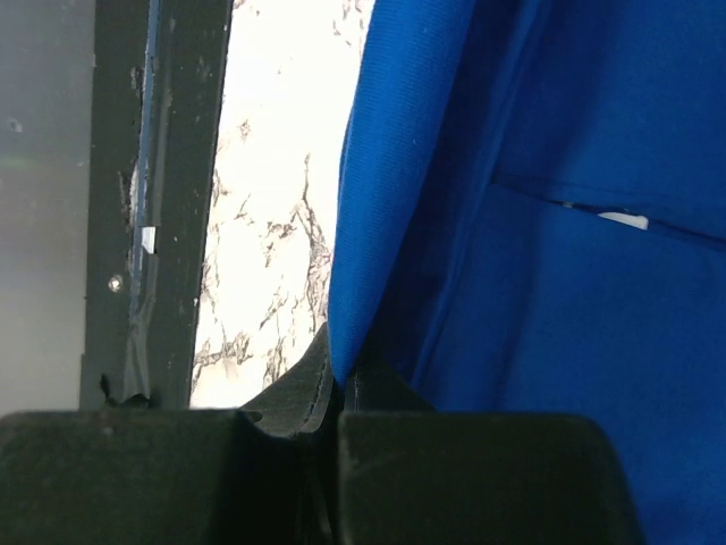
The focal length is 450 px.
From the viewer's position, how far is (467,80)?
131 mm

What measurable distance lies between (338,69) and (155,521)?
0.559ft

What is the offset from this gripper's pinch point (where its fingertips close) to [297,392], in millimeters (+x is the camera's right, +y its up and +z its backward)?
(-8, -4, 60)

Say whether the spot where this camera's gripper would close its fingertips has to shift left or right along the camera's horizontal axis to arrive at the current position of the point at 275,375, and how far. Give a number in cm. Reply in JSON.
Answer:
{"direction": "left", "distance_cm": 3.7}

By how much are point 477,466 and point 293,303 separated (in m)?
0.171

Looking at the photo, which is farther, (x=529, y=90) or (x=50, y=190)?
(x=50, y=190)

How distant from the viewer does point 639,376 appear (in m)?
0.120

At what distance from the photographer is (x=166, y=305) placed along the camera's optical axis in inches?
10.15

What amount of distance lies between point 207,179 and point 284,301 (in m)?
0.078

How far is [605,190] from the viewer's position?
120 millimetres

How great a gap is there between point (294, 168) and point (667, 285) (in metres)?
0.140

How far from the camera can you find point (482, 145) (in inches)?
5.31

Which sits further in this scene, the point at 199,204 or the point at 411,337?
the point at 199,204

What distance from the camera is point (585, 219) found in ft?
0.406

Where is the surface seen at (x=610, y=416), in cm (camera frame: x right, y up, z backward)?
(6.9, -4.0, -12.5)

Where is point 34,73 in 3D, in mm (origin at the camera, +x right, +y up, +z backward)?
(-247, 150, -328)

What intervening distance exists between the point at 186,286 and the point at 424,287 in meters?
0.152

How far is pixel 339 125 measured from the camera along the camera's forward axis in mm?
173

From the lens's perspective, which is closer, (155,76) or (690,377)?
(690,377)

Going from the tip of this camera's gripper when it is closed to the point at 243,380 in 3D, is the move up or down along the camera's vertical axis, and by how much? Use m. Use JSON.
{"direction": "down", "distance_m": 0.034}

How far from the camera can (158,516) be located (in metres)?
0.030

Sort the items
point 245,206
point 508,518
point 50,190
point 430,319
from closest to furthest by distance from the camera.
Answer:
point 508,518 < point 430,319 < point 245,206 < point 50,190

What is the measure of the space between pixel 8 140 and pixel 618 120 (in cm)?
45.4

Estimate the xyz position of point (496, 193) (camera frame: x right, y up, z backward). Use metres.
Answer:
(0.040, 0.025, -0.137)

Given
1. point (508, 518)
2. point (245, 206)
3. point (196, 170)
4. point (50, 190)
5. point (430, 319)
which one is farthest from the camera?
point (50, 190)

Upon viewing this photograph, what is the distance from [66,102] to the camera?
0.995 feet

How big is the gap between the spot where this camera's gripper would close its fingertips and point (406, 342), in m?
0.021
